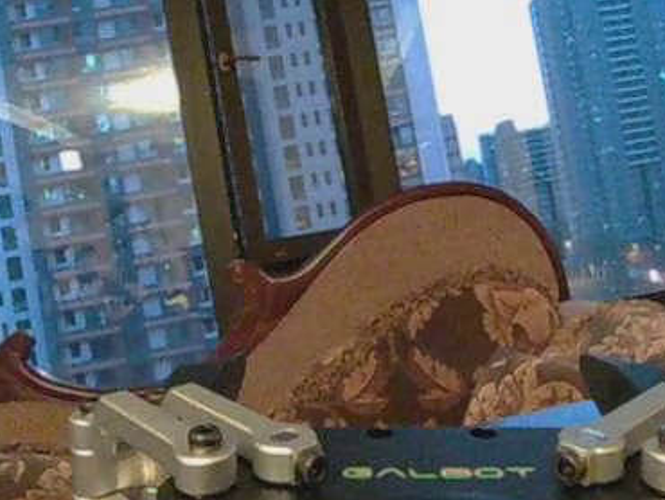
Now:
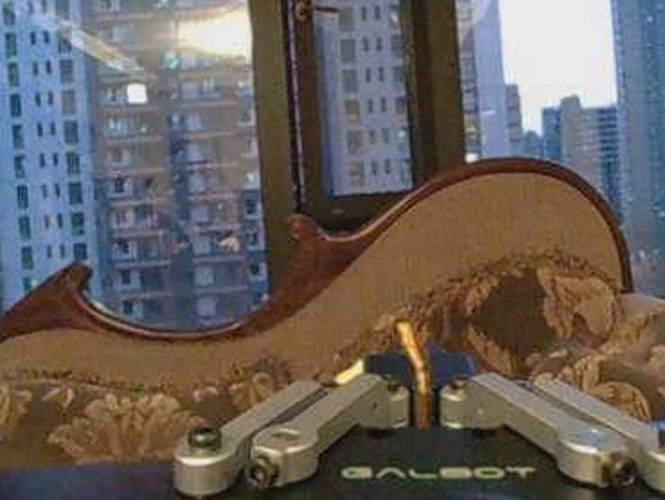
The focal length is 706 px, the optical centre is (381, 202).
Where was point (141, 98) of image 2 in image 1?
[75, 164]
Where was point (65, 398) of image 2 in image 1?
[16, 471]
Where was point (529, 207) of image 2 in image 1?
[462, 228]
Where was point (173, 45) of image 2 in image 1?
[104, 108]
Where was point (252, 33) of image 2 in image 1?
[179, 89]
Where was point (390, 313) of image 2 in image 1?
[338, 346]
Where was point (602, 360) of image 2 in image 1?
[540, 363]
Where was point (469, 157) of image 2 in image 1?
[405, 188]
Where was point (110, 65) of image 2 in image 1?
[40, 134]
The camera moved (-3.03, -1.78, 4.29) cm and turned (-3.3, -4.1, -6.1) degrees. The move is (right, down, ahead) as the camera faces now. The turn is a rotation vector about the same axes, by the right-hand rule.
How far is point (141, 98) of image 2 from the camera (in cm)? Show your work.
Same point in image 1: (75, 164)
Lens distortion: small
With the camera's turn undone = (75, 164) rotated by (3.3, 4.1, 6.1) degrees = (139, 96)
Shift in x = 139 − 141 = -2 px, too small to triangulate
Depth ≈ 243.9 cm
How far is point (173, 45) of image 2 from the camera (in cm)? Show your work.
Same point in image 1: (104, 108)
Lens distortion: small
With the camera's turn undone = (104, 108) rotated by (3.3, 4.1, 6.1) degrees = (172, 43)
Shift in y = 43 − 45 = -2 px, too small to triangulate
Depth ≈ 244.0 cm
